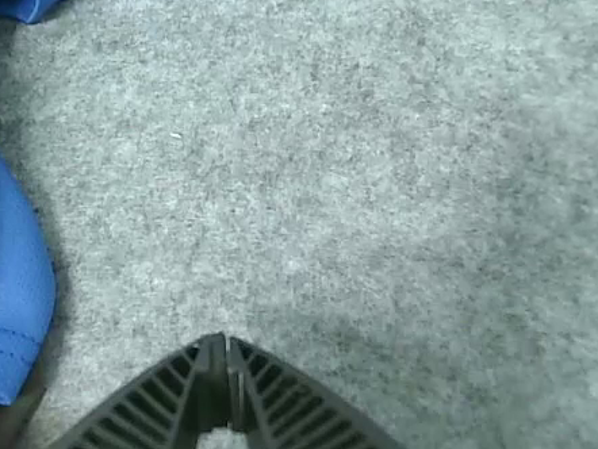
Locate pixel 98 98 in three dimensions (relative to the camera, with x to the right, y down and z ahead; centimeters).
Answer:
(-6.5, -4.1, 19.6)

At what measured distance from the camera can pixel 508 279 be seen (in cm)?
16.6

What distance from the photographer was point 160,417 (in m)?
0.100

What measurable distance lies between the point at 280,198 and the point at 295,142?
19mm

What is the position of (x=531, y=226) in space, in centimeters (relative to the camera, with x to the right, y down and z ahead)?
(6.3, 0.1, 17.2)

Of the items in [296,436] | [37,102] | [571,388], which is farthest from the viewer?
[37,102]

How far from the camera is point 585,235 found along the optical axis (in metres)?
0.170

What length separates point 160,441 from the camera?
3.73 inches

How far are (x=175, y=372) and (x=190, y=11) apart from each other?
0.139m

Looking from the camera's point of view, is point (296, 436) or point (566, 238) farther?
point (566, 238)

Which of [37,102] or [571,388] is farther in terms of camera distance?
[37,102]

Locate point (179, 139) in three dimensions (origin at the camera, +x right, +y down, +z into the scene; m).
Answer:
(-0.037, -0.026, 0.188)

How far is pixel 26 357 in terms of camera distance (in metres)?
0.152

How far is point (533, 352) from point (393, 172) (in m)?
0.061

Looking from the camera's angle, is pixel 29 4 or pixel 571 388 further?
pixel 29 4

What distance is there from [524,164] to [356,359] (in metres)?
0.074

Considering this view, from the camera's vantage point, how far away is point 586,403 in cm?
15.3

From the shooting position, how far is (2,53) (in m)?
0.205

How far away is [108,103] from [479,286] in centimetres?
12.6

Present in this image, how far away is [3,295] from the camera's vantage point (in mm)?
159

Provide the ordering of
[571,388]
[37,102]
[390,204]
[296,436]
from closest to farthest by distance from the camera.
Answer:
[296,436] < [571,388] < [390,204] < [37,102]

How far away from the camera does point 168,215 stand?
179 mm

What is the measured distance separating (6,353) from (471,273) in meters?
0.124
